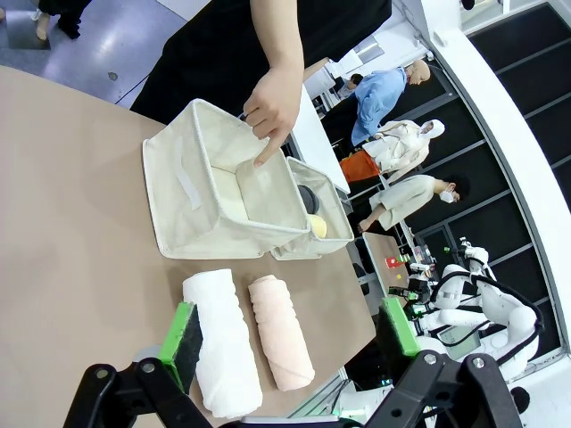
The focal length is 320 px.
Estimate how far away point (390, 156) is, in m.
2.85
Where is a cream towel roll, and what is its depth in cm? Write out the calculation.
Pixel: (284, 347)
Endpoints: (260, 339), (300, 326)
Size in the image = √((300 - 260)² + (339 - 326)²) = 42 px
Actual size ≈ 7.4 cm
Distance from the camera = focal length · actual size / size in the image = 320 · 7.4 / 42 = 56.4 cm
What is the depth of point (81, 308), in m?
0.32
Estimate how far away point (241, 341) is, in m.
0.42
